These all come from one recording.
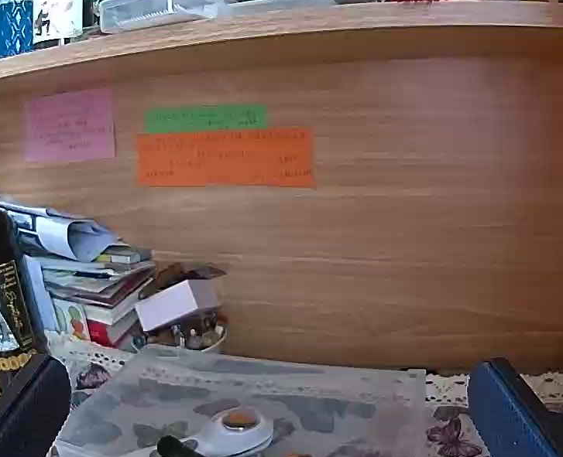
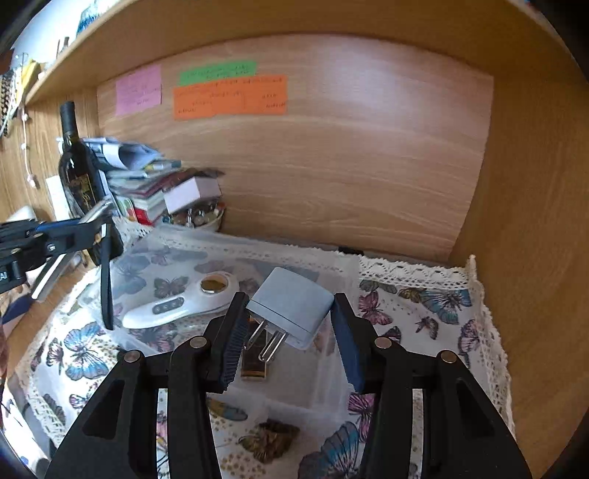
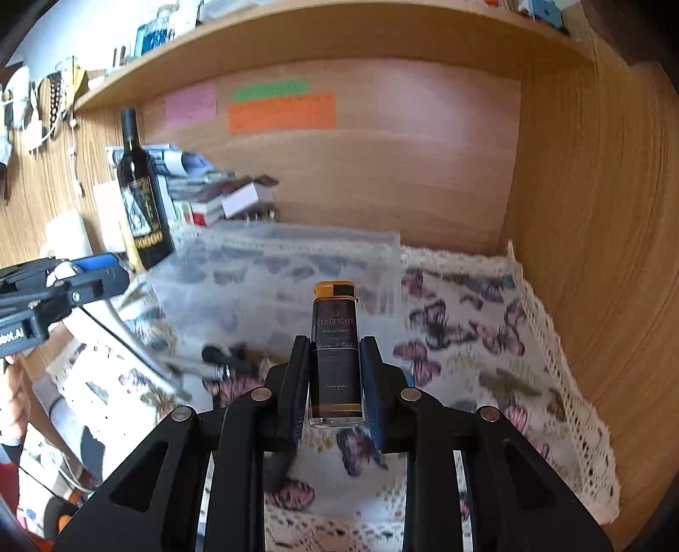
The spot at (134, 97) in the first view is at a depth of 522mm.
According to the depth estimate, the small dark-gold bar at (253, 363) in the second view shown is 189mm from the camera.
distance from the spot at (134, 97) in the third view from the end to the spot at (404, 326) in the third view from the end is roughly 406mm
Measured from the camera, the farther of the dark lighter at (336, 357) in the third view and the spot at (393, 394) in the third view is the dark lighter at (336, 357) in the third view.
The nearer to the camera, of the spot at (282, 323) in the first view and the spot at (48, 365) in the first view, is the spot at (48, 365) in the first view.
